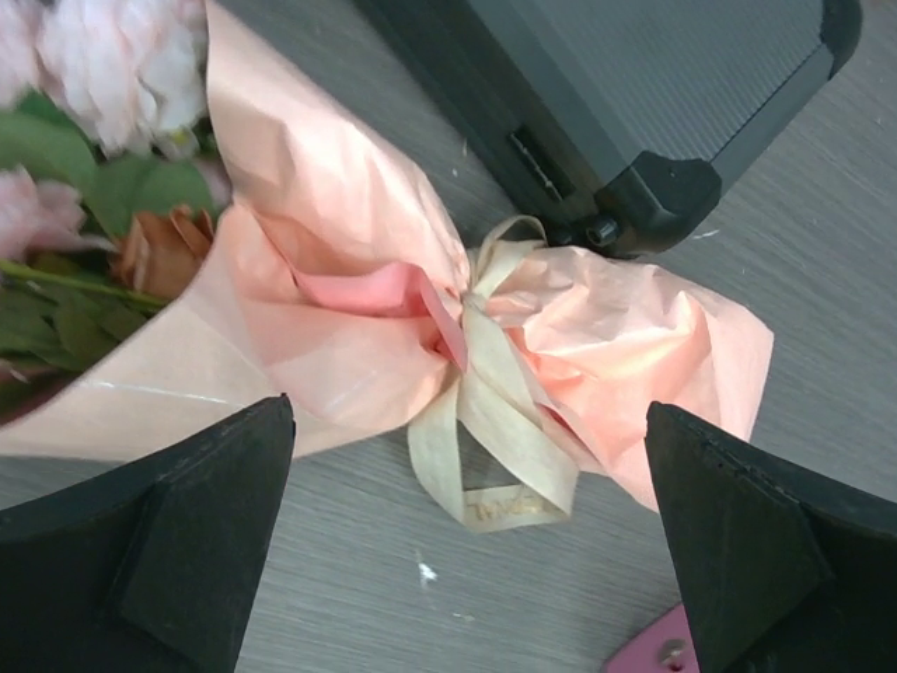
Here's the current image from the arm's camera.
**Question:** A stop to keep the brown rose at (161, 253) from being dragged toward the gripper should go on which side of the brown rose at (161, 253), right or left, in the camera's view?
**Answer:** right

**Question:** Sorting the image centre and the black case at (620, 101) by x descending, which comes first, the centre or the object?
**Answer:** the object

**Question:** When the black case at (620, 101) is dragged toward the photo's centre, which side of it leads, right or left?
**Answer:** left

